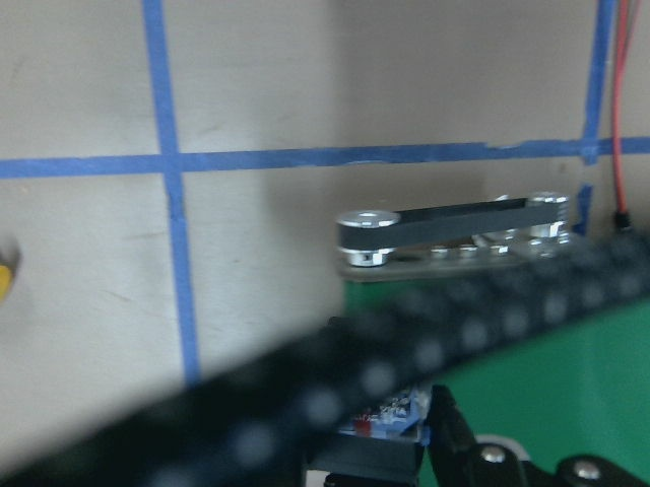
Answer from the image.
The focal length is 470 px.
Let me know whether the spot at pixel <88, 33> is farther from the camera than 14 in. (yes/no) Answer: No
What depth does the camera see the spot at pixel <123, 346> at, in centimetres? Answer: It's 28.7 cm away.
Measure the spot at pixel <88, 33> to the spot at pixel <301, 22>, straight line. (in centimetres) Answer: My estimate is 10.9 cm.
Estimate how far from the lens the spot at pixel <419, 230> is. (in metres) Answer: 0.227 m or so.
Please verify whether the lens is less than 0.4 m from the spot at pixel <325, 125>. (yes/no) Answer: Yes
